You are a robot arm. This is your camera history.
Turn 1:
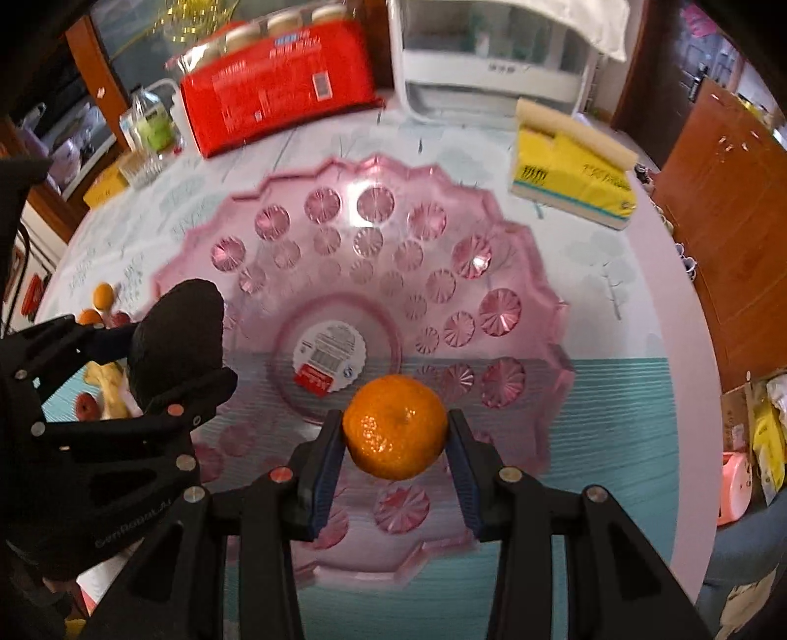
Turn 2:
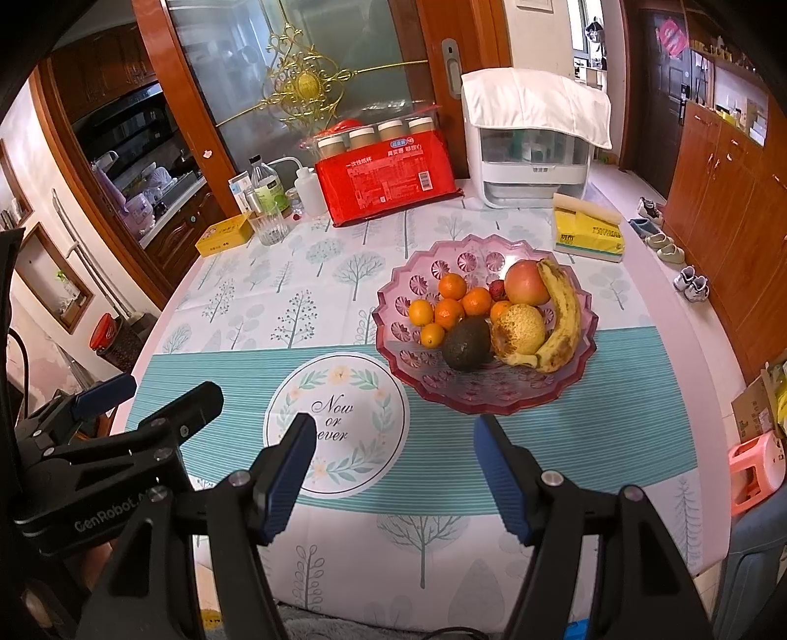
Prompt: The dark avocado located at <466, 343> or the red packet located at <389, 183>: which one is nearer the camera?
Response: The dark avocado

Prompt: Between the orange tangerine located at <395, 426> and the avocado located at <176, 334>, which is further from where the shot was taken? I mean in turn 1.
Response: The avocado

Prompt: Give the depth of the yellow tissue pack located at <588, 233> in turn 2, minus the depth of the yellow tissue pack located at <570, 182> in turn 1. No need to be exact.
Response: 19 centimeters

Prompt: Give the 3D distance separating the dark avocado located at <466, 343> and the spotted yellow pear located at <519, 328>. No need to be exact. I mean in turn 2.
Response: 6 centimeters

